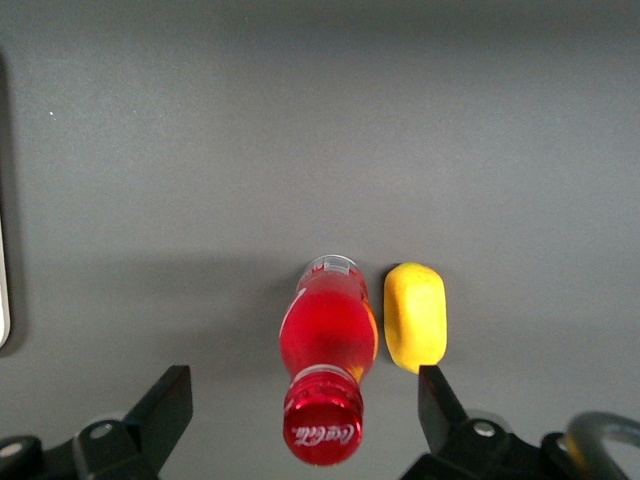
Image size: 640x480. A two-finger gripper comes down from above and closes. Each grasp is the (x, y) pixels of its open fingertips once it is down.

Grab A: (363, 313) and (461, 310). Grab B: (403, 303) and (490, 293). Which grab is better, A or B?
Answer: A

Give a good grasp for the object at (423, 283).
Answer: [[372, 312], [452, 308]]

